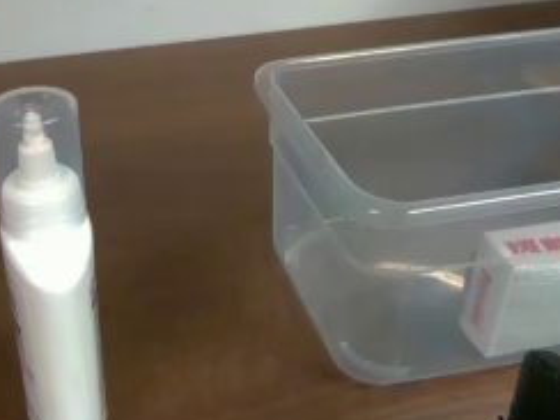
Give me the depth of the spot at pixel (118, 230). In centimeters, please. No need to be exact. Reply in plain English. The camera sees the spot at pixel (118, 230) at a depth of 41 centimetres.
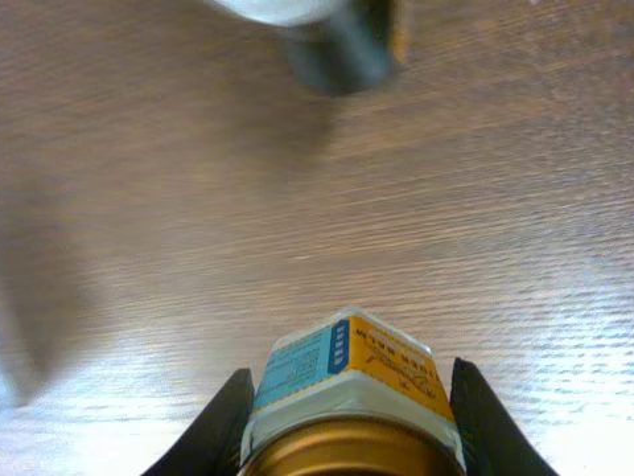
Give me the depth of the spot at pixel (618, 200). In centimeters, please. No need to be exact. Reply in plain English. The camera sees the spot at pixel (618, 200) at a depth of 15 centimetres.
